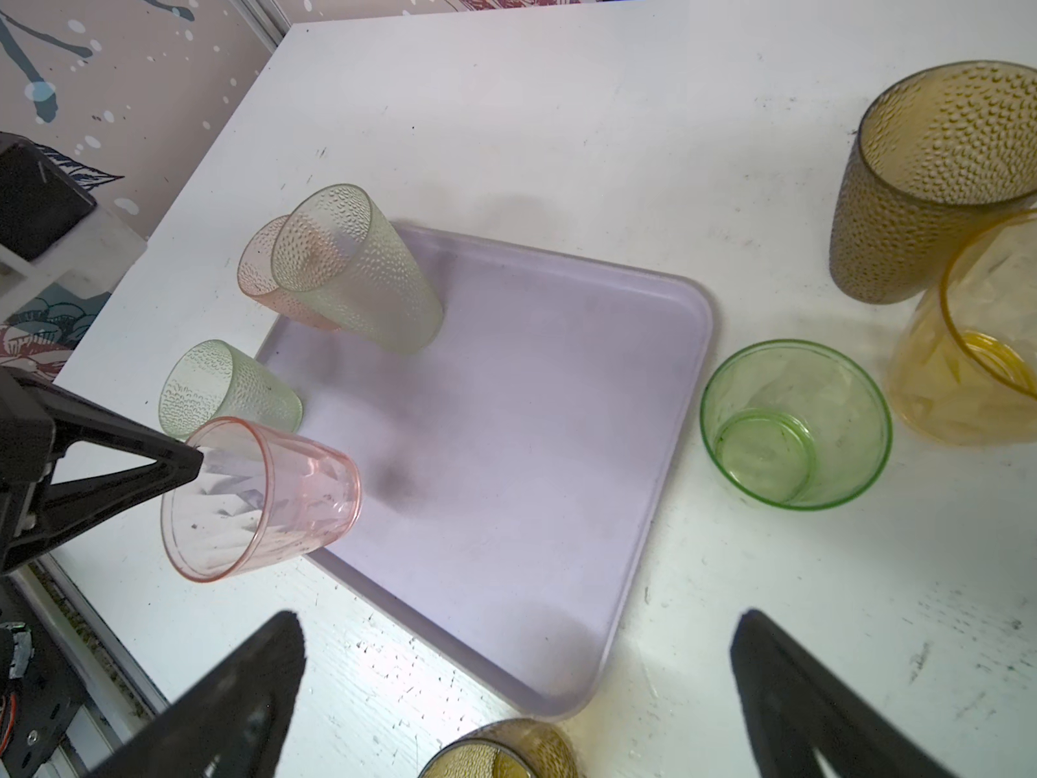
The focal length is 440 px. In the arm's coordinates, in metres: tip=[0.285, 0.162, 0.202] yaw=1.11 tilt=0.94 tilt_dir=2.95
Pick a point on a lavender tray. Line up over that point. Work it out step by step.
Lavender tray: at (539, 404)
Where the gripper would land: (622, 608)
Error right in the image ≈ -0.046 m
Error up in the image ≈ 0.124 m
Image right, in the arm's axes = (cos(yaw), sin(yaw)) = (cos(1.11), sin(1.11)) = (0.445, 0.896)
Image up, in the arm's axes = (-sin(yaw), cos(yaw)) = (-0.896, 0.445)
Move = error right · image right + error up · image up = -0.046 · (0.445, 0.896) + 0.124 · (-0.896, 0.445) = (-0.132, 0.014) m
Goal = tip + move = (0.285, 0.162) + (-0.132, 0.014) = (0.153, 0.176) m
Length of the move = √((-0.132)² + 0.014²) = 0.133 m
Lined up before the move (within 0.02 m)? 0.133 ≥ 0.02, so no
